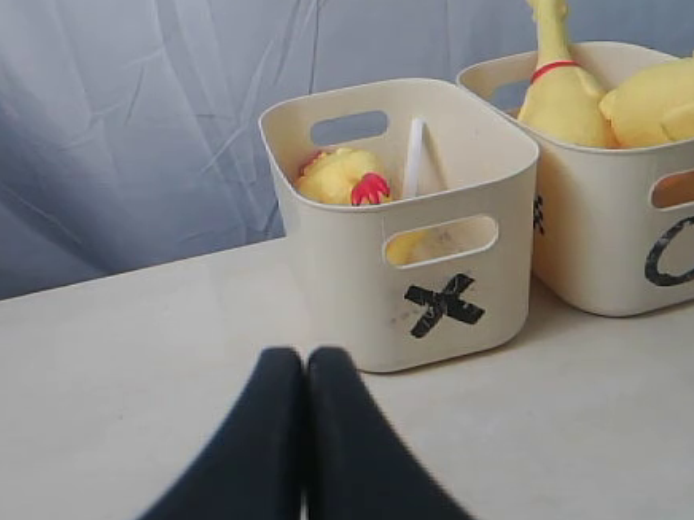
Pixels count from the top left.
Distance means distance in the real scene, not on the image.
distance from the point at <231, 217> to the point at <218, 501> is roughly 87.8 cm
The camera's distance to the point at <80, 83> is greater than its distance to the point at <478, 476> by 33.0 cm.
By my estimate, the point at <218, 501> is 7.7 cm from the camera.
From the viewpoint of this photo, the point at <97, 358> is 63.5 cm away.
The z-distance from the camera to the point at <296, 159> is 71.7 cm.
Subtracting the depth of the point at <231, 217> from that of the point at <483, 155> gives -29.5 cm.
